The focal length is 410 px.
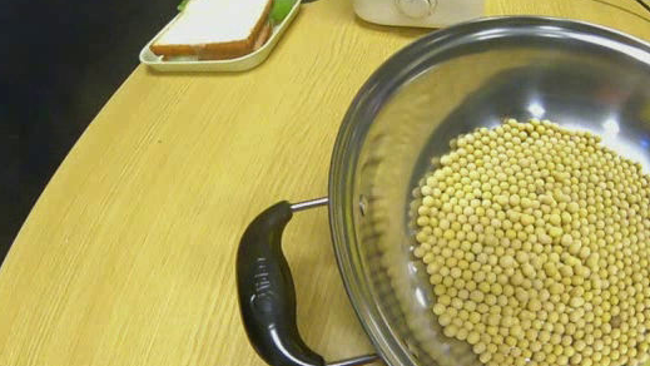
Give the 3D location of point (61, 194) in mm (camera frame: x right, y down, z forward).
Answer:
(-212, 8, 274)

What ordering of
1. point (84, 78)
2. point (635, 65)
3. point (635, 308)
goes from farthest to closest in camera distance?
1. point (84, 78)
2. point (635, 65)
3. point (635, 308)

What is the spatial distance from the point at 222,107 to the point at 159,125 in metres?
0.055

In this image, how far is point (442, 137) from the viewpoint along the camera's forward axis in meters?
0.233

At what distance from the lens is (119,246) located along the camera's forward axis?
0.237 metres

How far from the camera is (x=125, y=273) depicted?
0.734ft

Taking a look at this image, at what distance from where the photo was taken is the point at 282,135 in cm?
27.6

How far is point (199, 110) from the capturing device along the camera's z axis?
30.6 cm

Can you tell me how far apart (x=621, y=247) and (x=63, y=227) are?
37.4cm

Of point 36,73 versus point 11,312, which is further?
point 36,73

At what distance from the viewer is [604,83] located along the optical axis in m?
0.211

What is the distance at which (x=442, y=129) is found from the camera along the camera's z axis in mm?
232

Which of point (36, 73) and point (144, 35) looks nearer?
point (36, 73)

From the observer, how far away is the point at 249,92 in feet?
1.020

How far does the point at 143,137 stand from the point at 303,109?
13.2cm

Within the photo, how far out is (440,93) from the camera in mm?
224

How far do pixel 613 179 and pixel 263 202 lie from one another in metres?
0.224

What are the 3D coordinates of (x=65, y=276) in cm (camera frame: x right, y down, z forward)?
(-17.9, 7.0, 22.7)

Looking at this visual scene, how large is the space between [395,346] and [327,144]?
0.170 m

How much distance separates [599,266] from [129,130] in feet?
1.158

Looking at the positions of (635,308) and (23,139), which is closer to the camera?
(635,308)

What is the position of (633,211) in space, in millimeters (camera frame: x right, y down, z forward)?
(190, 17, 194)

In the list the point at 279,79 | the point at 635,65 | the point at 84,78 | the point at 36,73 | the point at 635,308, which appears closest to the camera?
the point at 635,308
